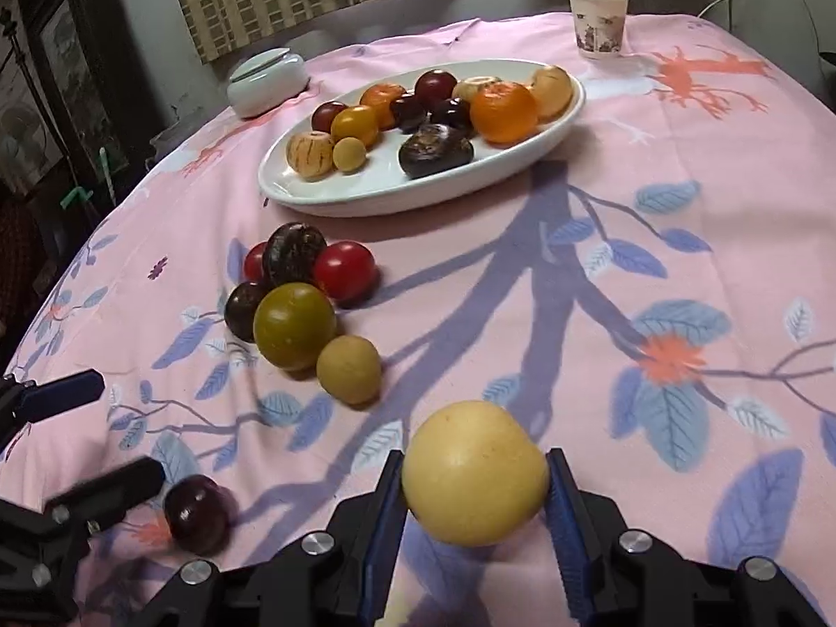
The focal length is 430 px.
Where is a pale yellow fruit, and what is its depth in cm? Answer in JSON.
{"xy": [476, 472], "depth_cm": 9.6}
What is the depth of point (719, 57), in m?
0.34
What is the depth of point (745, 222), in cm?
18.8
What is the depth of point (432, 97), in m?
0.31
